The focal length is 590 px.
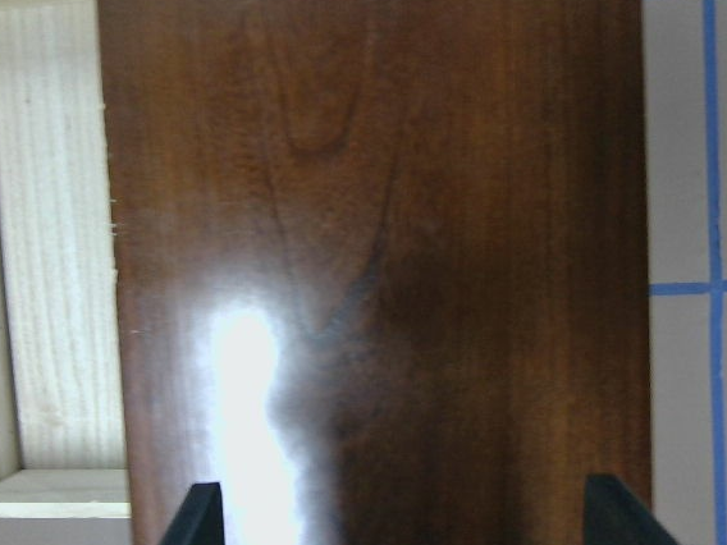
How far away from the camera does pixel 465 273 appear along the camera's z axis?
9.13 inches

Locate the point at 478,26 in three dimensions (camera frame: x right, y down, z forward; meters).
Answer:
(0.043, -0.092, 0.224)

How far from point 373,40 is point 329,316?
0.353 ft

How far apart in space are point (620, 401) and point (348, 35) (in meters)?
0.176

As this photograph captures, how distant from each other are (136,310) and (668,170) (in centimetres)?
43.4

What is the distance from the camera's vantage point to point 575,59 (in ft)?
0.738

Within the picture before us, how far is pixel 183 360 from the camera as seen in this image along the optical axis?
238mm

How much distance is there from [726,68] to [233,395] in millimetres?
474

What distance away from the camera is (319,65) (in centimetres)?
22.8

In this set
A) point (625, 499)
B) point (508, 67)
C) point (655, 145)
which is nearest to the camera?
point (625, 499)

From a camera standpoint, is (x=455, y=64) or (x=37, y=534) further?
(x=37, y=534)

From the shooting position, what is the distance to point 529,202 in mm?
229

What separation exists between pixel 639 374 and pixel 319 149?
15.2 cm

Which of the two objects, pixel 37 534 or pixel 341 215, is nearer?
pixel 341 215

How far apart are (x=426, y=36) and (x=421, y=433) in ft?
0.504

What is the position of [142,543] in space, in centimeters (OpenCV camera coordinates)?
(-9.1, 11.2, 24.2)

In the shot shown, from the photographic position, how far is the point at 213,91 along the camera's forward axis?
0.753 feet

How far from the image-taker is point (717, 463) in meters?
0.499

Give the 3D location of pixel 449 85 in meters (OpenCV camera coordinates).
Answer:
(0.033, -0.071, 0.227)

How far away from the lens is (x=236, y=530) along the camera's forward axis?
9.43 inches

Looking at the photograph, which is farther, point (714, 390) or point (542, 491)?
point (714, 390)

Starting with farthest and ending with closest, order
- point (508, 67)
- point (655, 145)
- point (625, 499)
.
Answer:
point (655, 145), point (508, 67), point (625, 499)

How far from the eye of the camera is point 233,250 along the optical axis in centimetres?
23.5
